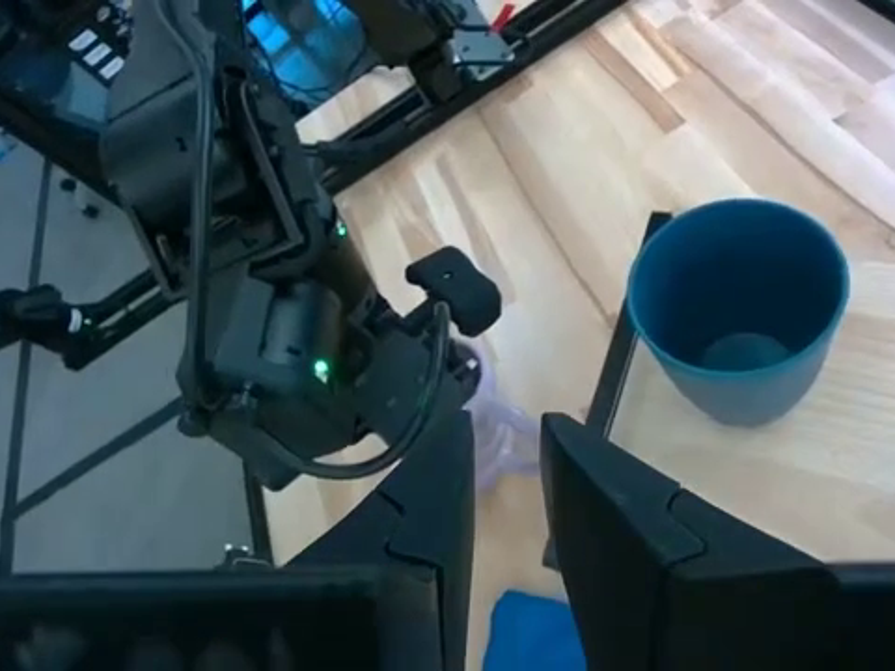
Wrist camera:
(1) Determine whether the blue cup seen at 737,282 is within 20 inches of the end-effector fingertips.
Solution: Yes
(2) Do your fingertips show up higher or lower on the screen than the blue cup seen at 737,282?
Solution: Lower
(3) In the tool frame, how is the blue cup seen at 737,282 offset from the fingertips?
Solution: Right 4.6 inches, then down 0.8 inches, then forward 7.1 inches
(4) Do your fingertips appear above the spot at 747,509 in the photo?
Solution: Yes
